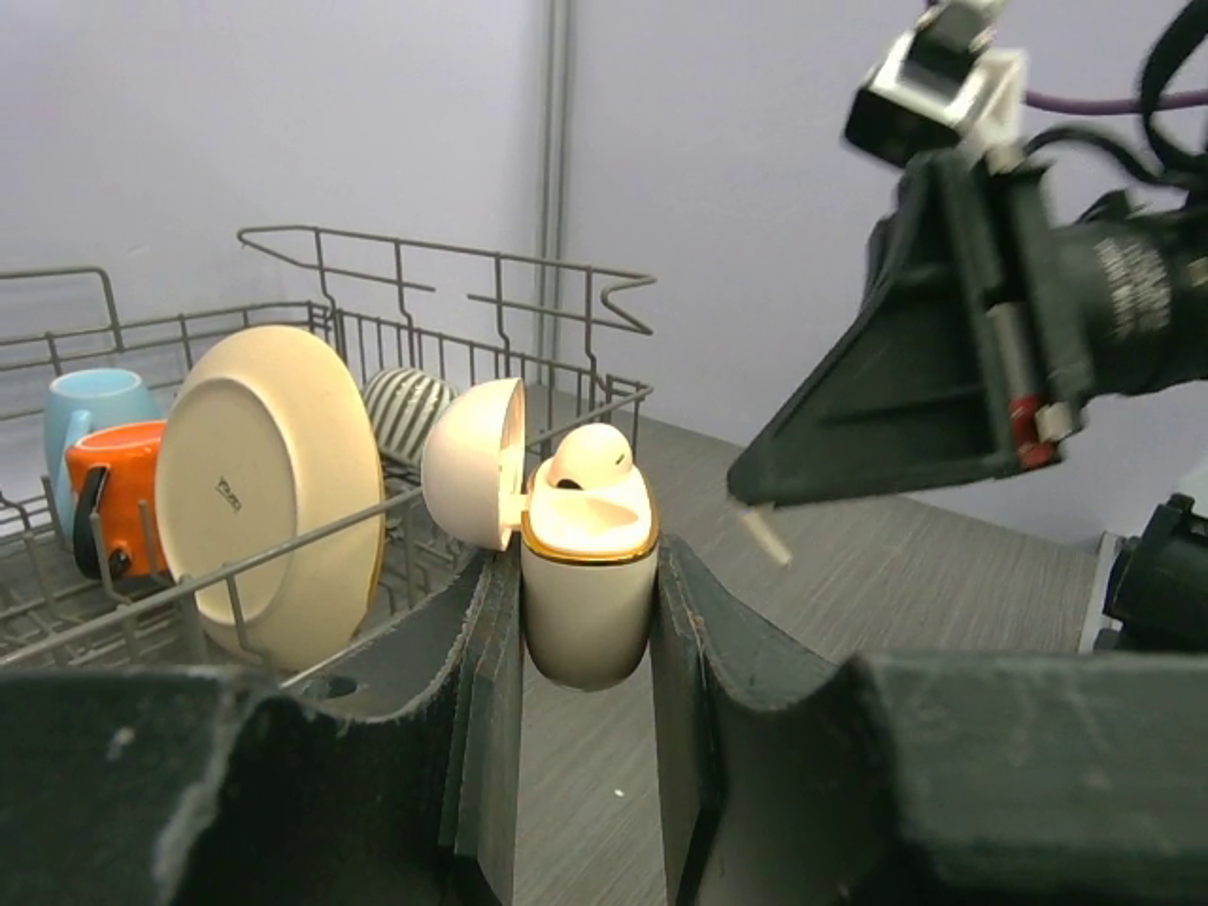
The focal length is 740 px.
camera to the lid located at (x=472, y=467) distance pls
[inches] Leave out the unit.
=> 4.4
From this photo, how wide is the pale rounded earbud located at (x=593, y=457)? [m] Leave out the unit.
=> 0.014
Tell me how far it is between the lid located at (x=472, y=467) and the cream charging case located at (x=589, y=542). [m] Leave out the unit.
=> 0.021
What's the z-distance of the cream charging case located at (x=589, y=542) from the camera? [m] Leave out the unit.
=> 0.114
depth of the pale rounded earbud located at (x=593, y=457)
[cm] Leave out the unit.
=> 12.7
